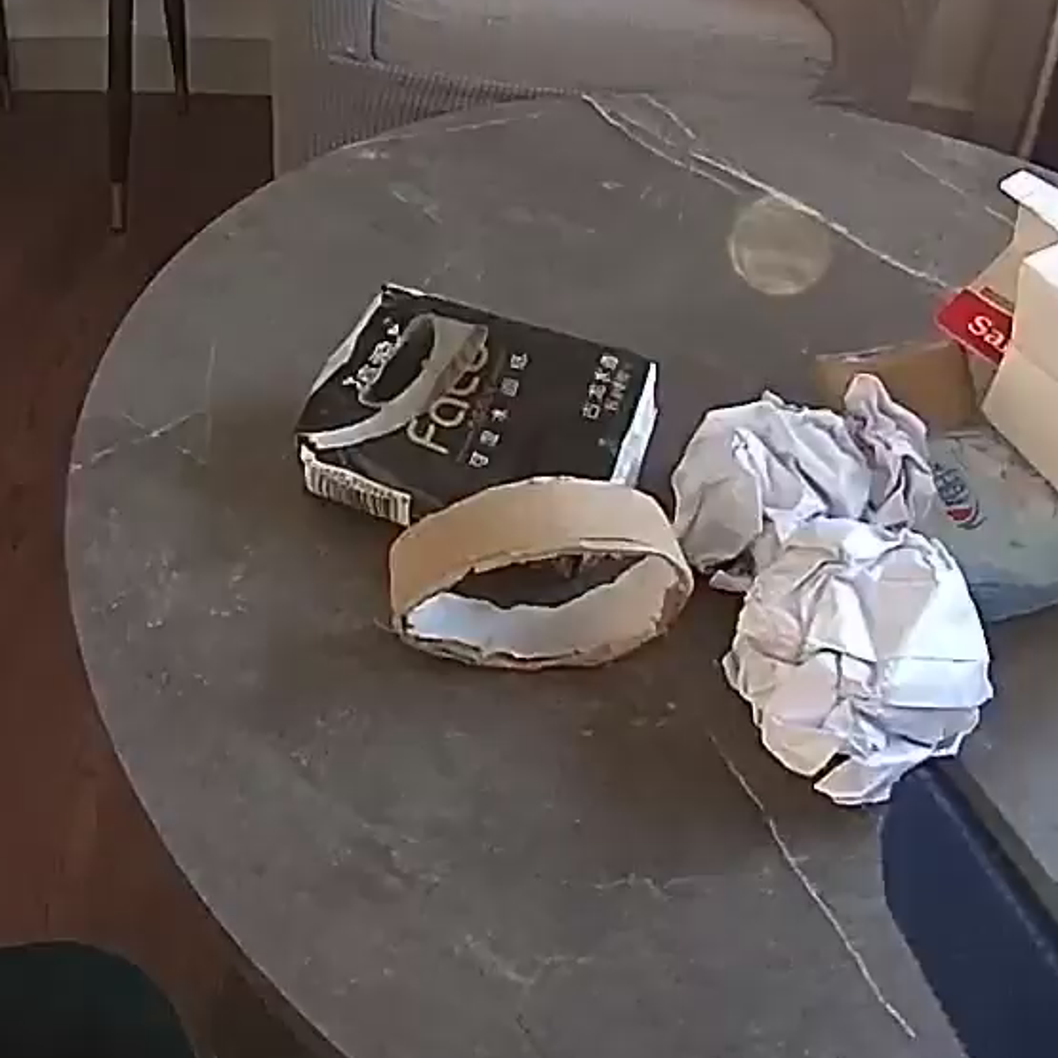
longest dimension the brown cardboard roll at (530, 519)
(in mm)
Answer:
About 59 millimeters.
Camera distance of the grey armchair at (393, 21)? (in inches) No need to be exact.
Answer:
About 44 inches.
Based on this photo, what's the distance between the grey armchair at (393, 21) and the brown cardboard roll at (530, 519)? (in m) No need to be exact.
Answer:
About 0.98 meters.
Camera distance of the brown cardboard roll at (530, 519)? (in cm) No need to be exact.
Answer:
About 22 centimeters.
